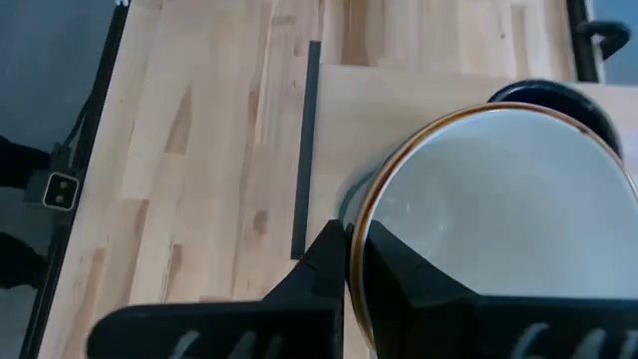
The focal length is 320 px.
The point at 147,80 is at a depth of 48.4 centimetres.
Measured from the camera, the farther of the point at 80,17 and the point at 478,43 is the point at 80,17.
Checking the point at 16,175 against the point at 28,111, the one with less depth is the point at 16,175.
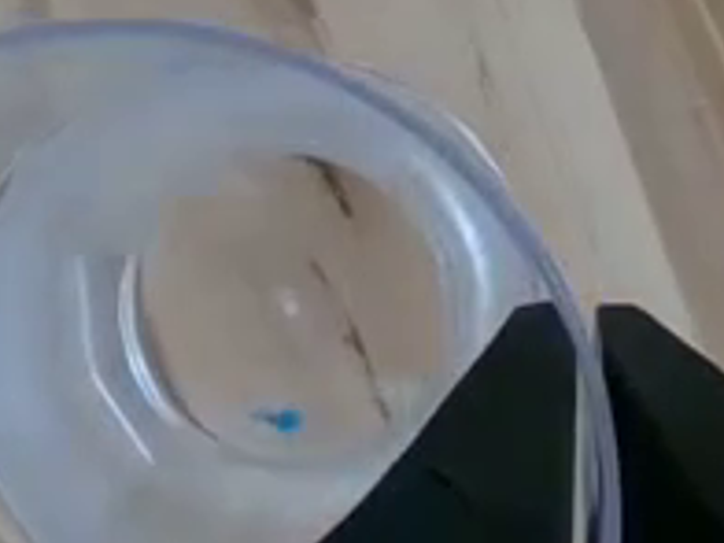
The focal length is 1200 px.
The point at 589,400 is at a depth of 9.0 centimetres.
Measured from the camera, the farther of the point at 46,349 and the point at 430,282 is the point at 430,282.
Checking the point at 389,526 against the point at 341,24, the one with less depth is the point at 389,526.
